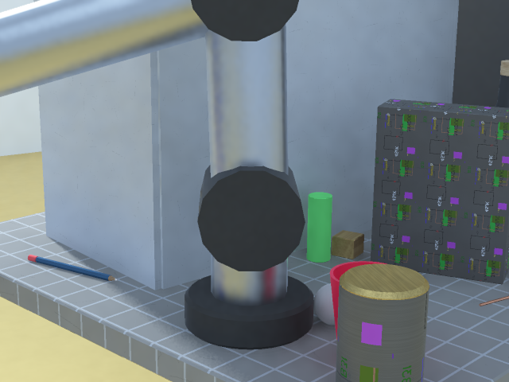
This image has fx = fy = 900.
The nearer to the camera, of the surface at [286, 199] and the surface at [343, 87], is the surface at [286, 199].
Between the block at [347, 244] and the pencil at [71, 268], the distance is 0.336 meters.
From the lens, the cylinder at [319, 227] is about 1.087 meters away.
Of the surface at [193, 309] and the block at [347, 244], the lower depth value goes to the surface at [193, 309].
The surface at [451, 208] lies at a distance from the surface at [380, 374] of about 0.356 meters.
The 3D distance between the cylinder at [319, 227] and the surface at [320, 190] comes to 0.075 meters.
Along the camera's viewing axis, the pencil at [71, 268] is 1.058 meters out.
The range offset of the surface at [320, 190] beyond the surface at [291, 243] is 0.304 meters.
